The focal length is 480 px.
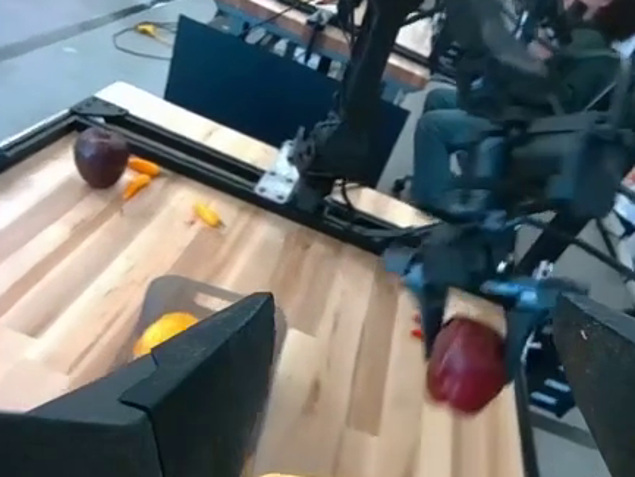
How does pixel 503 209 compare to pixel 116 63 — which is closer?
pixel 503 209

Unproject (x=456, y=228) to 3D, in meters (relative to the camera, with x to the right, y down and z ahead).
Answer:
(0.118, -0.009, 0.391)

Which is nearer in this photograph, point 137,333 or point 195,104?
point 137,333

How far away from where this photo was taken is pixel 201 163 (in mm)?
775

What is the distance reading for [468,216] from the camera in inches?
15.34

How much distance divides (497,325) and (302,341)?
0.853ft

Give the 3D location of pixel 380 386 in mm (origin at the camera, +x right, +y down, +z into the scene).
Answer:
(77, 178, 567)

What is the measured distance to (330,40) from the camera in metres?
1.602

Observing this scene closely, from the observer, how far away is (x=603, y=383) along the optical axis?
81 millimetres

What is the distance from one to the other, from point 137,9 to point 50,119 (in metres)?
3.277

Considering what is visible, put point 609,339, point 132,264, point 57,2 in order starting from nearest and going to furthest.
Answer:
1. point 609,339
2. point 132,264
3. point 57,2

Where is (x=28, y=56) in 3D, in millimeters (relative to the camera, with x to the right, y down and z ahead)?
(-1466, -933, 2611)

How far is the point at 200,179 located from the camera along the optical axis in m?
0.758

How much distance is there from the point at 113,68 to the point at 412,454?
2.865 m

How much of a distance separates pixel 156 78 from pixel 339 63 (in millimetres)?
1630

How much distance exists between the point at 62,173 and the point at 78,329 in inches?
10.25

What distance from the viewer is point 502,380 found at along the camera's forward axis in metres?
0.400

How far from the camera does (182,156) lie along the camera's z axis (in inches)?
30.48

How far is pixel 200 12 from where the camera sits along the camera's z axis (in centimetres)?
387.6

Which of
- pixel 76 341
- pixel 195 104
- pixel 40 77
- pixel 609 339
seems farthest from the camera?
pixel 40 77

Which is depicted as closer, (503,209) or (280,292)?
(503,209)

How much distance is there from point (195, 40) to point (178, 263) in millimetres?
1280

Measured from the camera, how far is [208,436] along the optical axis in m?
0.076
